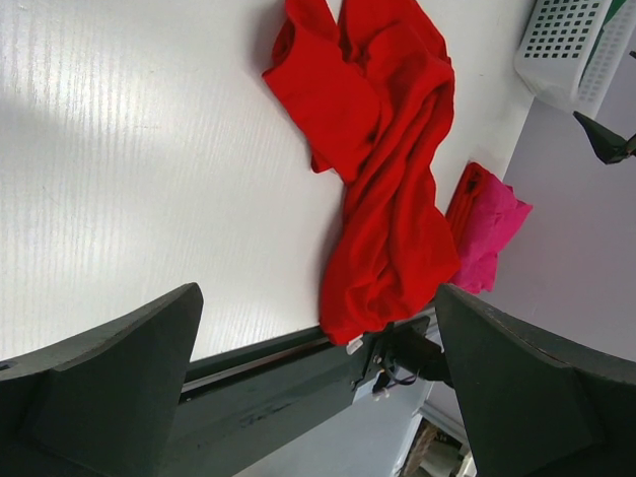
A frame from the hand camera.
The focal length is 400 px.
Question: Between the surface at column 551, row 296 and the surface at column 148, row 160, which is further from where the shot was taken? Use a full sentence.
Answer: Of the two, the surface at column 148, row 160 and the surface at column 551, row 296, the farther is the surface at column 551, row 296.

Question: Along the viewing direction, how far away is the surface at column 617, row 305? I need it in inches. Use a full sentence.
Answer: Relative to the camera, the surface at column 617, row 305 sits at a depth of 28.3 inches.

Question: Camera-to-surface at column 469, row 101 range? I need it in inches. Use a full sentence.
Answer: The estimated depth of the surface at column 469, row 101 from the camera is 21.4 inches.

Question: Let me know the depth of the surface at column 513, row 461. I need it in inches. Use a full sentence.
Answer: The surface at column 513, row 461 sits 3.5 inches from the camera.

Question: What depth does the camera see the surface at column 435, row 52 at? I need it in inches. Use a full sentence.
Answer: The z-distance from the camera to the surface at column 435, row 52 is 16.3 inches.

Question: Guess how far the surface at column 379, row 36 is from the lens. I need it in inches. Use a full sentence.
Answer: From where the picture was taken, the surface at column 379, row 36 is about 13.1 inches away.

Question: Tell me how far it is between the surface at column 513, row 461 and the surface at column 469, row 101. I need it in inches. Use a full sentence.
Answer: Between the surface at column 513, row 461 and the surface at column 469, row 101, the distance is 21.3 inches.

